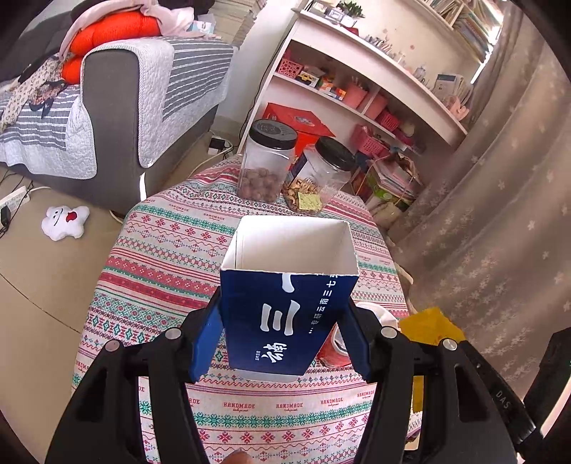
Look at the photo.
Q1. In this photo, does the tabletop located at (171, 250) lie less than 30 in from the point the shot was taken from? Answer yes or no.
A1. yes

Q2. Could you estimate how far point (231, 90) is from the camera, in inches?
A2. Roughly 38.1 in from the viewpoint.

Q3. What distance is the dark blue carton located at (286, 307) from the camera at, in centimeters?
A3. Depth: 9.3 cm.

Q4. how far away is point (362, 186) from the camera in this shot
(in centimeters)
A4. Roughly 120.6 cm.

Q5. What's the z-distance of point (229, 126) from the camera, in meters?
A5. The depth is 1.104 m.

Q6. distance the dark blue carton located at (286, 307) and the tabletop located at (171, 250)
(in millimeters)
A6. Close to 285 mm.

